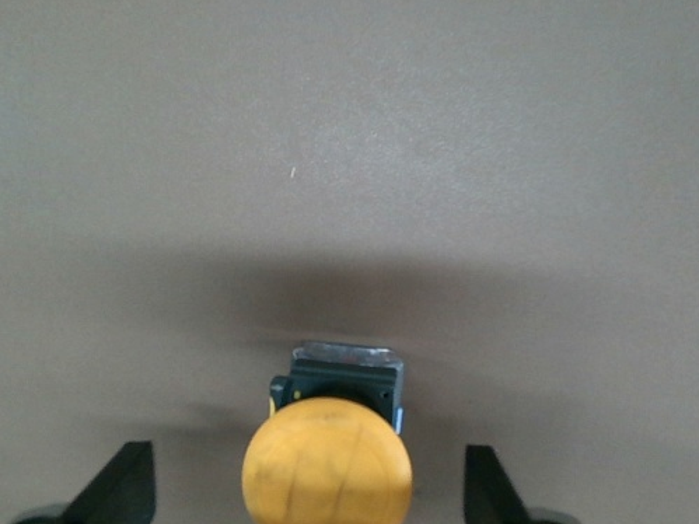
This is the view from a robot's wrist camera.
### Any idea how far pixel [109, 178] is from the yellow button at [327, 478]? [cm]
13.6

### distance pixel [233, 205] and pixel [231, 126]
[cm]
2.8

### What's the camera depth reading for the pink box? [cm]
Can't see any pink box.

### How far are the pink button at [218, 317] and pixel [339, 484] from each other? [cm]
Can't see any pink button.

